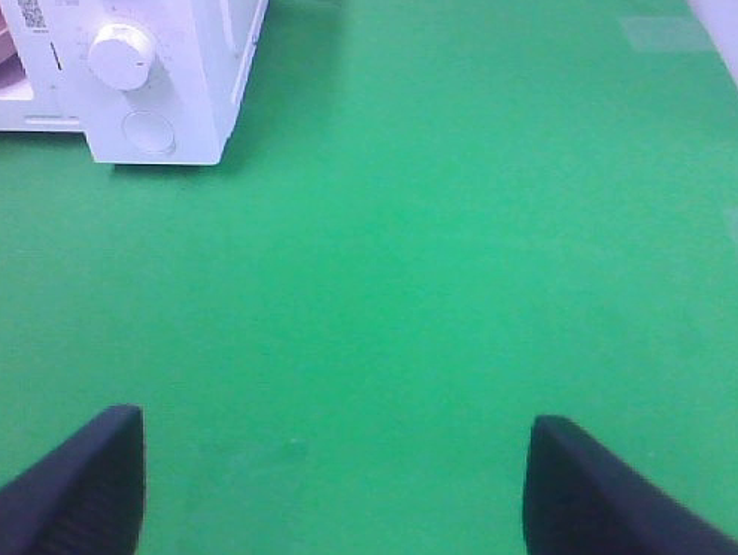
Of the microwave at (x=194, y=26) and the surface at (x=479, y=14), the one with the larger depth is the surface at (x=479, y=14).
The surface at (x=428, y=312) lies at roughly 45 cm from the camera.
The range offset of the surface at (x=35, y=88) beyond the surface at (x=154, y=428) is 8 cm.
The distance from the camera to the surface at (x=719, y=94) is 59 cm.
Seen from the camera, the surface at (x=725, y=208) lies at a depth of 51 cm.
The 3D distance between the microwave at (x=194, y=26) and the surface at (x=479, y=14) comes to 32 cm.
